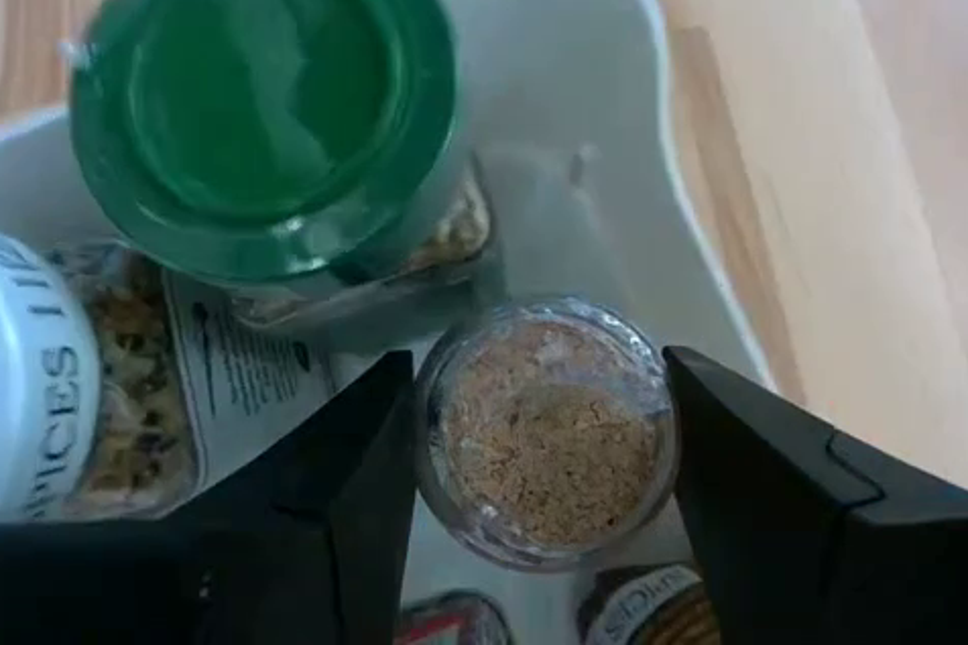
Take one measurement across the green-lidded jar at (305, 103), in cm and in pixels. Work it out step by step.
Actual size ≈ 4.1 cm
Edge pixels: (70, 103), (456, 103)
Size in pixels = 456 − 70 = 386 px
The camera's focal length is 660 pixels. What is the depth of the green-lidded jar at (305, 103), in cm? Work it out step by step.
Depth = focal length × actual size / size in pixels = 660 × 4.1 / 386 = 7.0 cm
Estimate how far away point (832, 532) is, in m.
0.061
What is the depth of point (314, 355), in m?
0.153
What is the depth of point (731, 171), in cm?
18.0
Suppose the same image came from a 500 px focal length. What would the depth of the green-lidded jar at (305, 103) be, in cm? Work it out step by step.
Depth = focal length × actual size / size in pixels = 500 × 4.1 / 386 = 5.3 cm
